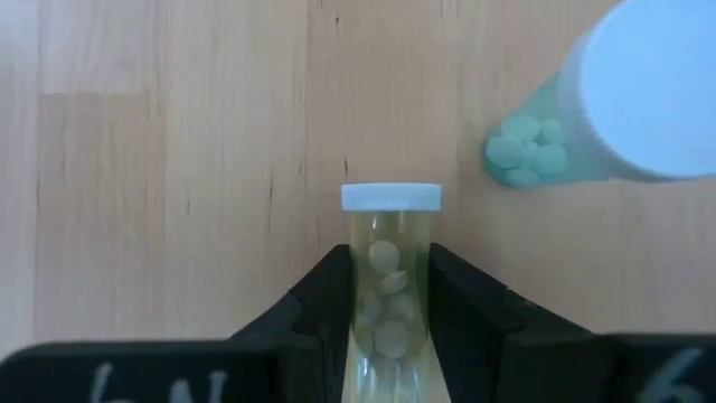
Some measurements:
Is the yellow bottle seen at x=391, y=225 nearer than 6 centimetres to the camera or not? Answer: No.
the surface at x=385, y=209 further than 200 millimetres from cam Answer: No.
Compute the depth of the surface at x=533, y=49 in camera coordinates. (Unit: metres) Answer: 0.11 metres.
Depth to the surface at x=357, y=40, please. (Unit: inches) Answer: 4 inches.
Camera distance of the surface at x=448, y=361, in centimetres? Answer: 9 centimetres.
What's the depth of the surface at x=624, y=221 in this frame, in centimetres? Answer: 10 centimetres.
